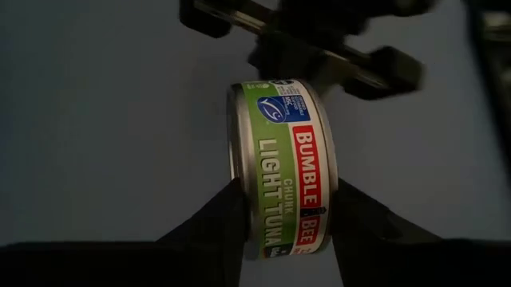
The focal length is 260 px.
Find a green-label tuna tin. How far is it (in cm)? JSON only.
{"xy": [281, 143], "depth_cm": 9.1}
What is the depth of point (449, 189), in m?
0.297
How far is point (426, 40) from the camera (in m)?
0.381
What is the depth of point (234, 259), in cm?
7.7
